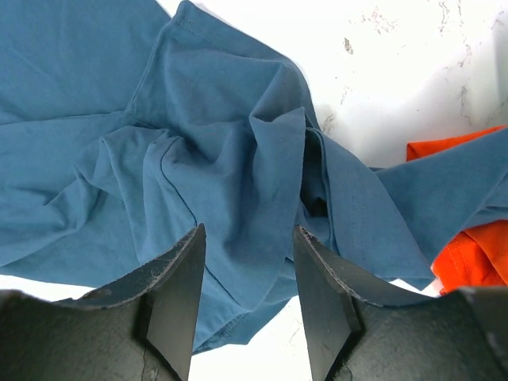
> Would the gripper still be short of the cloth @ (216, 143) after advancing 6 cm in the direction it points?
yes
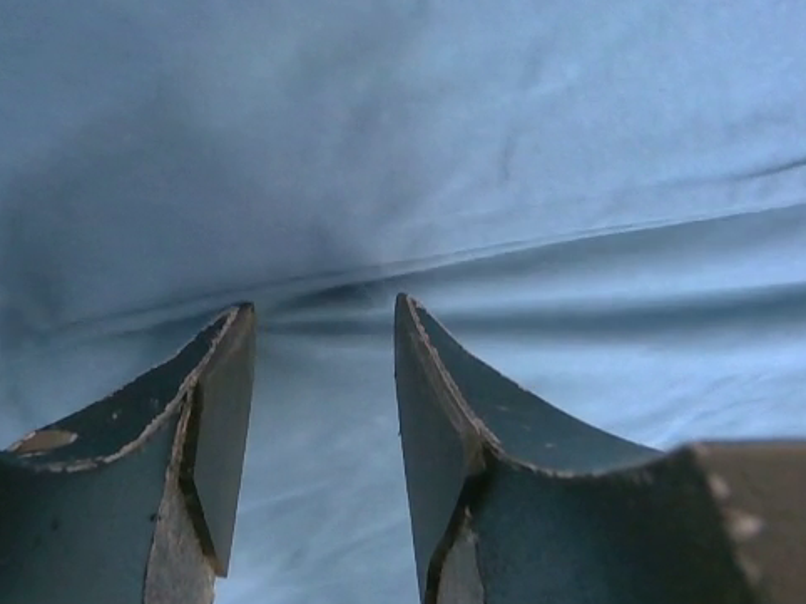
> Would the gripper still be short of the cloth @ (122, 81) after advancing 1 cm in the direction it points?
yes
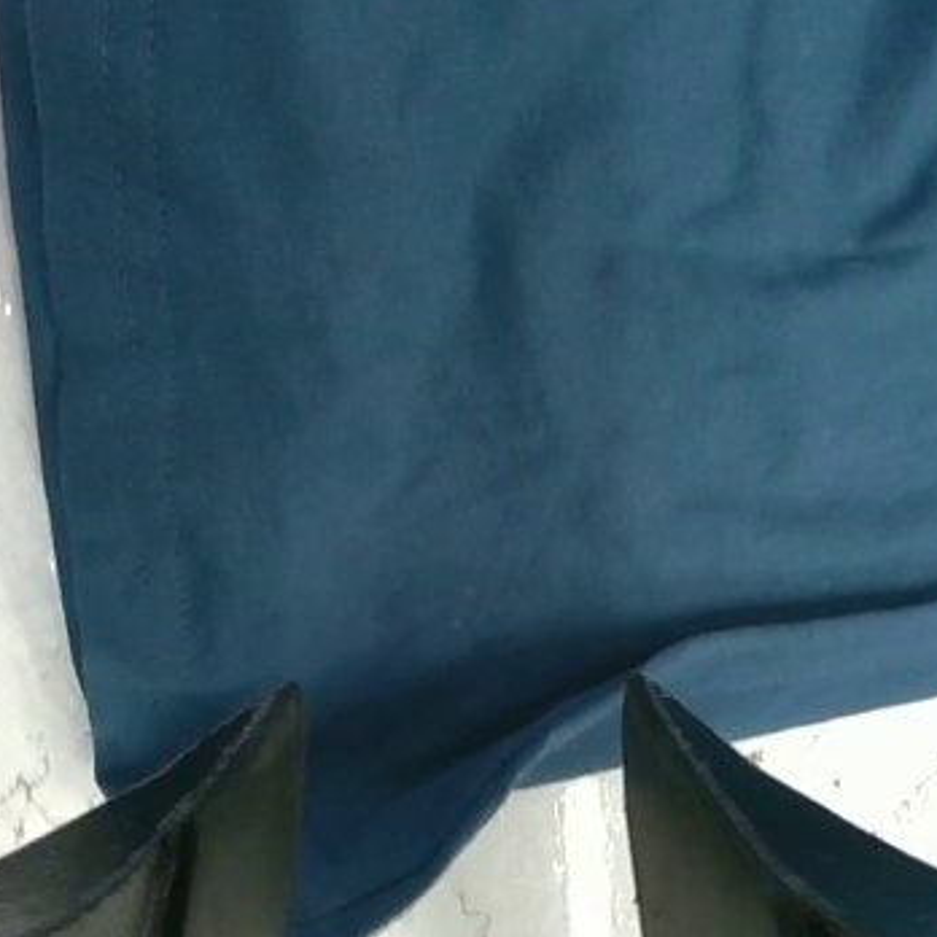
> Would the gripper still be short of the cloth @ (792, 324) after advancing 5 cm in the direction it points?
yes
